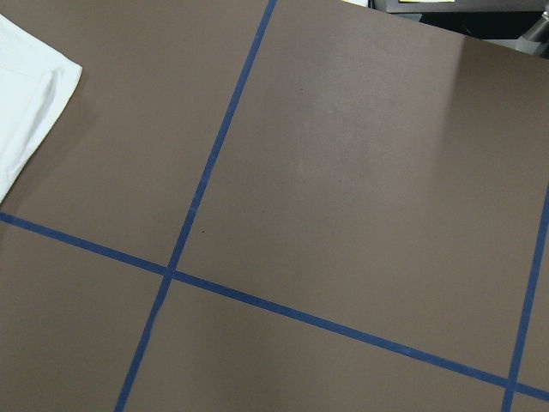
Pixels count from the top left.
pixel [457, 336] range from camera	44.5 centimeters
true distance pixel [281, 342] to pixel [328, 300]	7.0 centimeters
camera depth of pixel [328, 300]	45.1 centimeters
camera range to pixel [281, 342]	44.3 centimeters
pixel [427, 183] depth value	47.7 centimeters
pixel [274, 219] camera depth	46.8 centimeters
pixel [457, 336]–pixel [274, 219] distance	24.4 centimeters
